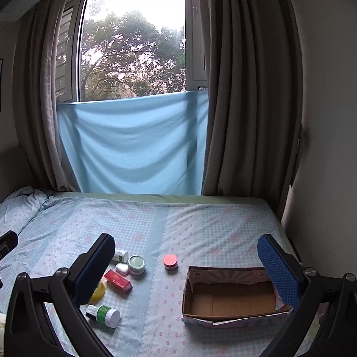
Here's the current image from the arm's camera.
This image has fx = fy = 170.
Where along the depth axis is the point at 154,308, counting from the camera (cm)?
42.3

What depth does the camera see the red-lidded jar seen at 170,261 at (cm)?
56.4

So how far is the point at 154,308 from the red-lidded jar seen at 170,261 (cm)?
18.8

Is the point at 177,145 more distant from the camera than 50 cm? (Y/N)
Y.

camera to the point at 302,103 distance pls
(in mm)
700

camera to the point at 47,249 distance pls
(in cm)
60.0

